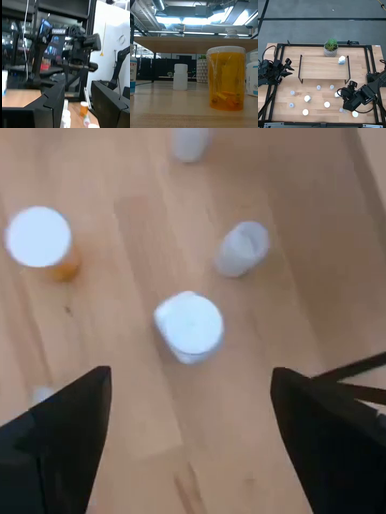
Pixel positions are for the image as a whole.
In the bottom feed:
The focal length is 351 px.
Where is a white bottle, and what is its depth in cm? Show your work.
Pixel: (188, 325)
Opposite edges: (172, 296), (210, 353)
Span in the image = sqrt((210 - 172)^2 + (353 - 296)^2) = 69 px
True span: about 4.6 cm
Depth = focal length * true span / span in the image = 351 * 4.6 / 69 = 23.4 cm
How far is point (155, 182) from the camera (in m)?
0.321
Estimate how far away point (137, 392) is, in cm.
30.5
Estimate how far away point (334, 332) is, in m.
0.320
